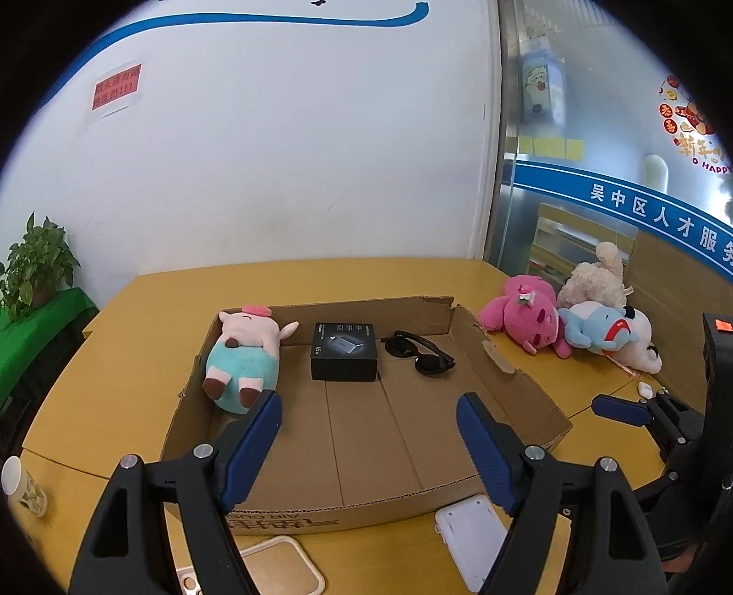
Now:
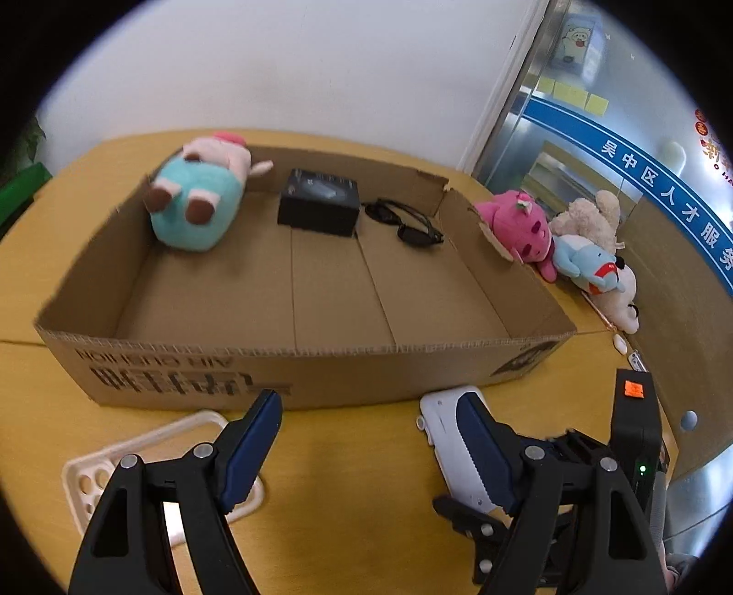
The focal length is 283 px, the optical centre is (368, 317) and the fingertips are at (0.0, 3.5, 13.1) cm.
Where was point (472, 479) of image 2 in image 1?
[476, 565]
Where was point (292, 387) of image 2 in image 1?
[339, 520]
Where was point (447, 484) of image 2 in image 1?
[460, 572]
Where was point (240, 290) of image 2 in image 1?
[292, 446]
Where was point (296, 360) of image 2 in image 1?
[342, 510]
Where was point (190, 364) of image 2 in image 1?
[271, 517]
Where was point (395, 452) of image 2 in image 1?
[419, 551]
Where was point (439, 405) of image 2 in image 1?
[449, 515]
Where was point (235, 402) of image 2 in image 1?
[300, 530]
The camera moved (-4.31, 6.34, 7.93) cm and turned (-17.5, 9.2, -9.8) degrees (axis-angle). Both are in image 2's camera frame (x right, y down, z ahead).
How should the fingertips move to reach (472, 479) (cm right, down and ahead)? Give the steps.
Match in image 1: (476, 565)
Lens distortion: too large to triangulate
Depth ≈ 17.1 cm
Right of the camera ≈ 7.6 cm
Down from the camera ≈ 11.8 cm
Offset = (right, down, depth) - fingertips = (7.6, 11.8, 17.1) - (0.0, 3.5, 13.1) = (7.6, 8.3, 4.0) cm
Would closing now pinch that exact spot? no
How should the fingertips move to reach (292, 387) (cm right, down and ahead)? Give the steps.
Match in image 1: (339, 520)
Lens distortion: too large to triangulate
Depth ≈ 16.0 cm
Right of the camera ≈ -4.5 cm
Down from the camera ≈ 4.2 cm
Offset = (right, down, depth) - fingertips = (-4.5, 4.2, 16.0) - (0.0, 3.5, 13.1) = (-4.5, 0.7, 2.9) cm
Would closing now pinch that exact spot? no
